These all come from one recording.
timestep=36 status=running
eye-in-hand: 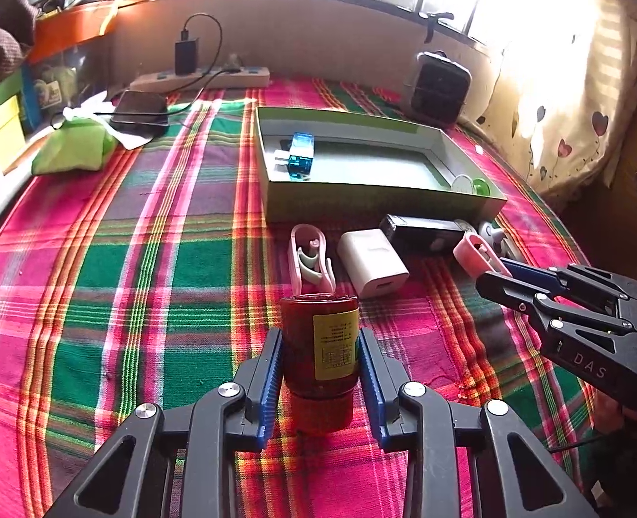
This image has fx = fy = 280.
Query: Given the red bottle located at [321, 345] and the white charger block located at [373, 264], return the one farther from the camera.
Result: the white charger block
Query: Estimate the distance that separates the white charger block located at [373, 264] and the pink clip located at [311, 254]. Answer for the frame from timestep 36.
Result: ~3.7 centimeters
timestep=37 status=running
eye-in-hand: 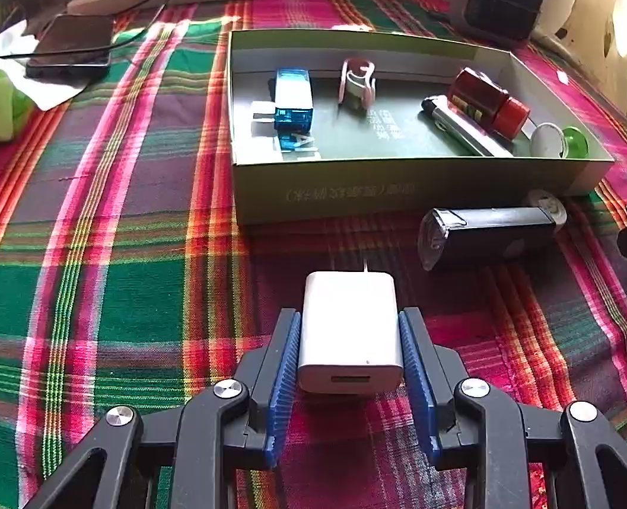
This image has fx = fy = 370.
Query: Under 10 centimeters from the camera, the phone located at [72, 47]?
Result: no
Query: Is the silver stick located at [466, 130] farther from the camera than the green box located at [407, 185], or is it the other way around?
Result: the silver stick
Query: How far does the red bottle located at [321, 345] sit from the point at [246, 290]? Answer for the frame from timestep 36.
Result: ~7.6 centimeters
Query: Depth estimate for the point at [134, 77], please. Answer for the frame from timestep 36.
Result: ~42.3 centimeters
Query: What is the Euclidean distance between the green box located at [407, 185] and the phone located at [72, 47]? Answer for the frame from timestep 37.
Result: ~29.5 centimeters
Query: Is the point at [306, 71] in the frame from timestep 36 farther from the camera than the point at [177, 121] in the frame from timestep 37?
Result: yes
